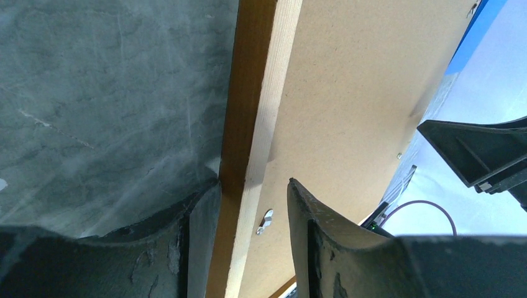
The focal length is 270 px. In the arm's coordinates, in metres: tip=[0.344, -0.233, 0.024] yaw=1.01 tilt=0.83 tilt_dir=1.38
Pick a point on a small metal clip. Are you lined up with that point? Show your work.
Small metal clip: pixel (265, 221)
Spot straight below the gripper: (251, 182)
Error right in the picture ~ 0.018 m
Error up in the picture ~ -0.053 m
Picture right, in the arm's axes = (cos(yaw), sin(yaw)) = (cos(1.01), sin(1.01)) = (0.532, 0.847)
Picture up, in the arm's axes = (-sin(yaw), cos(yaw)) = (-0.847, 0.532)
Move = error right * picture right + error up * picture up = 0.018 * (0.532, 0.847) + (-0.053) * (-0.847, 0.532) = (0.054, -0.013) m
Target = tip + move = (0.344, -0.233) + (0.054, -0.013) = (0.398, -0.246) m
Length of the move = sqrt(0.054**2 + (-0.013)**2) = 0.056 m
Lined up (within 0.02 m)? 0.056 >= 0.02, so no
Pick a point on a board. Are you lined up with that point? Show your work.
Board: pixel (348, 92)
Spot straight below the gripper: (251, 182)
Error right in the picture ~ 0.097 m
Error up in the picture ~ 0.024 m
Picture right, in the arm's axes = (cos(yaw), sin(yaw)) = (cos(1.01), sin(1.01)) = (0.532, 0.847)
Picture up, in the arm's axes = (-sin(yaw), cos(yaw)) = (-0.847, 0.532)
Move = error right * picture right + error up * picture up = 0.097 * (0.532, 0.847) + 0.024 * (-0.847, 0.532) = (0.031, 0.095) m
Target = tip + move = (0.344, -0.233) + (0.031, 0.095) = (0.375, -0.138) m
Length of the move = sqrt(0.031**2 + 0.095**2) = 0.100 m
Lined up (within 0.02 m)? 0.100 >= 0.02, so no
